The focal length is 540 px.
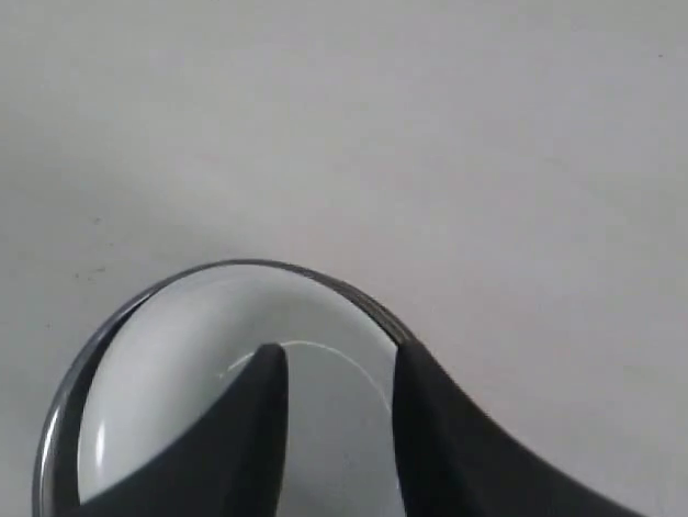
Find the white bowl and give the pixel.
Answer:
(168, 381)

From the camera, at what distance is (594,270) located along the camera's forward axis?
0.225 m

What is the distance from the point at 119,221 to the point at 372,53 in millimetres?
158

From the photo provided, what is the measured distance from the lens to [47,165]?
0.305 meters

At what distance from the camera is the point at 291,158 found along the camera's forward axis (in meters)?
0.270

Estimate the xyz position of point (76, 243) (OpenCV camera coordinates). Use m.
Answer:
(-0.143, -0.008, 0.290)

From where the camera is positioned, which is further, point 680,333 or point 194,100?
point 194,100

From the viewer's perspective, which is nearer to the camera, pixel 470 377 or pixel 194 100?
pixel 470 377

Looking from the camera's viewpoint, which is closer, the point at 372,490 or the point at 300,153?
the point at 372,490

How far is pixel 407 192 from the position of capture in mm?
251

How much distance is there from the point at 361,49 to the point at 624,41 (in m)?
0.121

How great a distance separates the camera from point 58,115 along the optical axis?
311 millimetres

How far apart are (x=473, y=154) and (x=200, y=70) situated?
0.156 meters

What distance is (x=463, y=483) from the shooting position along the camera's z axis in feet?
0.224

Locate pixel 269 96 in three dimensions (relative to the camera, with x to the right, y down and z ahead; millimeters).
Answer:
(-39, -85, 280)

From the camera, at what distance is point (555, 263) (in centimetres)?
23.0

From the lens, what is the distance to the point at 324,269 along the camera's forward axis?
0.253 meters

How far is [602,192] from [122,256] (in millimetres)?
232
